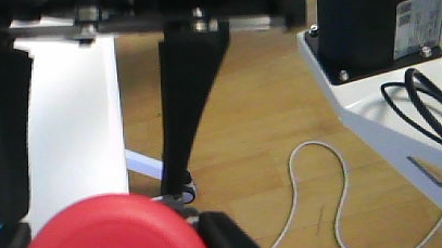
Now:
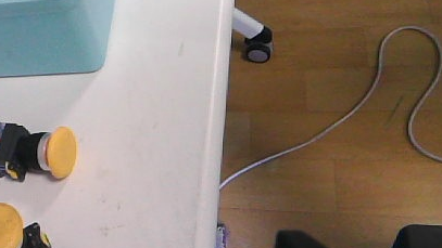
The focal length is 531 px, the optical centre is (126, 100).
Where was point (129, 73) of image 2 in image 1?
out of view
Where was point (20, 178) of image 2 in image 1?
out of view
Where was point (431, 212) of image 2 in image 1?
out of view
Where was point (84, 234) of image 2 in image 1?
out of view
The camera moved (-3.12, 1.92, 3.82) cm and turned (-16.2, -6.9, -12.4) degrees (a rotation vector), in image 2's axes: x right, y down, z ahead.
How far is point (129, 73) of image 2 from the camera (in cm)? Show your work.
In image 1: out of view, so can't triangulate
Depth by eye ~ 44.1 cm
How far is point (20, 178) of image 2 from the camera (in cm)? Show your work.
In image 1: out of view, so can't triangulate
Depth by eye ~ 39.6 cm
